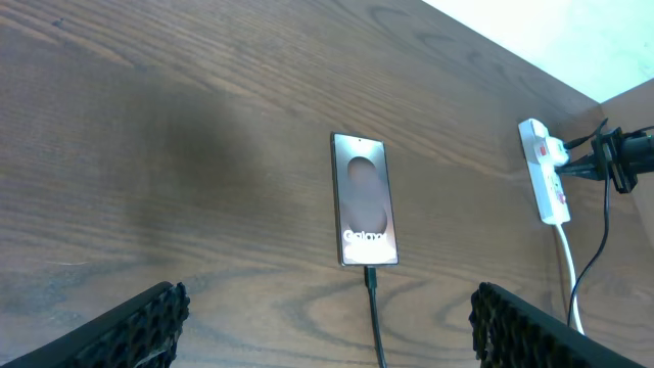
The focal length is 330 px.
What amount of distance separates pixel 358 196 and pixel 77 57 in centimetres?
31.0

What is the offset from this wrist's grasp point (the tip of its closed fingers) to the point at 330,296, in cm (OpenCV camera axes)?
(0.2, 8.2, 24.9)

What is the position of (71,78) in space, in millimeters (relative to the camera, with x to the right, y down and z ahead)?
(-229, -95, 291)

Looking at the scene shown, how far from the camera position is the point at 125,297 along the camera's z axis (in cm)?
25.9

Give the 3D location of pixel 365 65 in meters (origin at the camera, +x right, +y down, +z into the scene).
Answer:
(0.052, -0.176, 0.489)

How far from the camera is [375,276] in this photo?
37.5 cm

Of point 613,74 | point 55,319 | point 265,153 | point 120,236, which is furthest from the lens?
point 613,74

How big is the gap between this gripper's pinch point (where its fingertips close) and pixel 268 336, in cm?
23.9

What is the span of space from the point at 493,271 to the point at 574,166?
26.3 centimetres

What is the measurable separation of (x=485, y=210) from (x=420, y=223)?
148 millimetres

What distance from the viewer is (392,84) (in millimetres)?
507

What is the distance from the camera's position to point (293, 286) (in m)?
0.329

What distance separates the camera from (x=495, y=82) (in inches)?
26.30

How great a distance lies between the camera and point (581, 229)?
65.0 centimetres

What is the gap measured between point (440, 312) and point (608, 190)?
63.1cm

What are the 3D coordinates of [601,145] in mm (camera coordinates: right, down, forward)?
(435, -64, 526)

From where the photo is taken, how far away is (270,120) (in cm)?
37.7

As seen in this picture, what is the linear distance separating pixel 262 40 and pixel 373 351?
1.255 feet

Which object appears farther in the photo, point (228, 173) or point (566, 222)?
point (566, 222)

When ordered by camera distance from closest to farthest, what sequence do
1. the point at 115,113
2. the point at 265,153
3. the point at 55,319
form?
the point at 55,319, the point at 115,113, the point at 265,153

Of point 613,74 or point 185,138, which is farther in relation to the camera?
point 613,74

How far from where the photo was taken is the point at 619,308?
2.040 ft

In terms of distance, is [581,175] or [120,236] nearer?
[120,236]

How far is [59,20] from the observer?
0.991 feet

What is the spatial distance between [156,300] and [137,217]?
23.2 cm

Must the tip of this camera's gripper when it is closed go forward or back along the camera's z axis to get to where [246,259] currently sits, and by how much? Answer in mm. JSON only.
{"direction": "forward", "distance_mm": 220}

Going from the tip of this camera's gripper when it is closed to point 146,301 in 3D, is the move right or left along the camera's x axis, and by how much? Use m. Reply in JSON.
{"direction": "left", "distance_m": 0.043}
